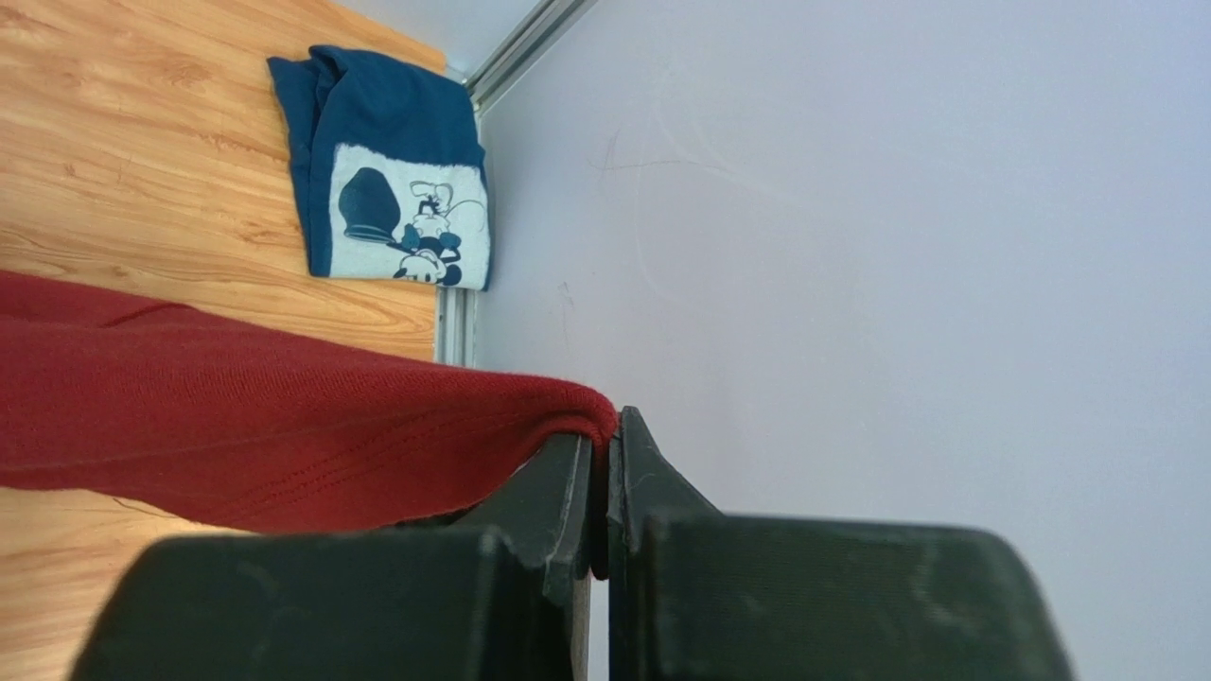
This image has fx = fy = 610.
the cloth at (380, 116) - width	0.20 metres.
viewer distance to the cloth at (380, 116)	0.59 metres.
